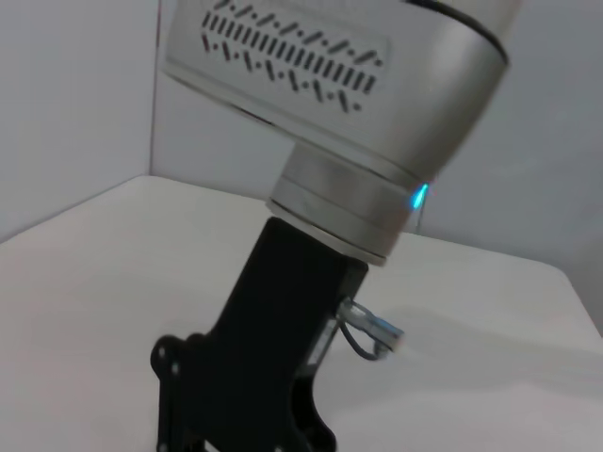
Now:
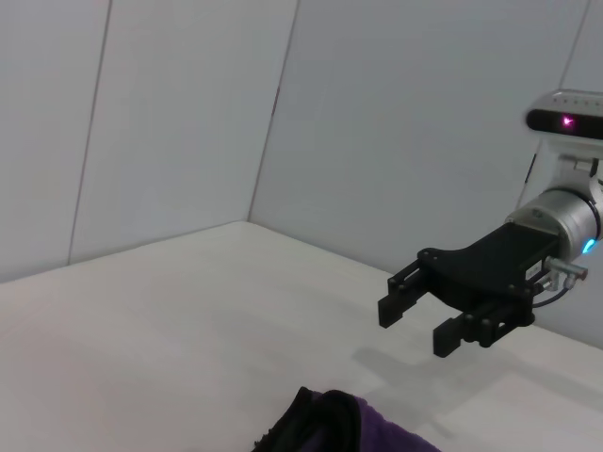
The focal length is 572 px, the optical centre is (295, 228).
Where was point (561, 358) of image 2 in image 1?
[503, 280]
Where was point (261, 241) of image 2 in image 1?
[168, 198]
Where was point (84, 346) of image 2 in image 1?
out of view
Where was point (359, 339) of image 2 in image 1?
hidden
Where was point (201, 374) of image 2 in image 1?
[112, 405]
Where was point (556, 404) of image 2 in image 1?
[510, 339]
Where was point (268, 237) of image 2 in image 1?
[176, 192]
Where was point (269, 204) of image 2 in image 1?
[172, 153]
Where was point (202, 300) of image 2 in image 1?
[104, 295]
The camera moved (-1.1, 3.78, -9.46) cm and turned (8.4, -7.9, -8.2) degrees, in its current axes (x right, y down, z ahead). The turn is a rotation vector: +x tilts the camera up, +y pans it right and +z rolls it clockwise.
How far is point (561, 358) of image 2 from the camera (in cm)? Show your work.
In image 1: (503, 280)
Lens distortion: small
Corrected for the turn = (503, 280) rotated by (-8.4, 7.9, 8.2) degrees = (588, 411)
Disparity in y = 411 - 358 = 53 px
Pixels from centre = 411 - 228 = 183 px
Depth = (focal length × move down - pixels from centre × move ahead) / disparity = (572 × 3.78 - 183 × (-9.46)) / 53 = (2162.16 - (-1731.18)) / 53 = 3893.34 / 53 = 73.5 cm
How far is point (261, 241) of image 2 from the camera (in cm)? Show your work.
In image 1: (168, 198)
Lens distortion: small
Corrected for the turn = (168, 198) rotated by (-8.4, 7.9, 8.2) degrees = (248, 270)
Disparity in y = 270 - 241 = 29 px
Pixels from centre = 270 - 228 = 42 px
Depth = (focal length × move down - pixels from centre × move ahead) / disparity = (572 × 3.78 - 42 × (-9.46)) / 29 = (2162.16 - (-397.32)) / 29 = 2559.48 / 29 = 88.3 cm
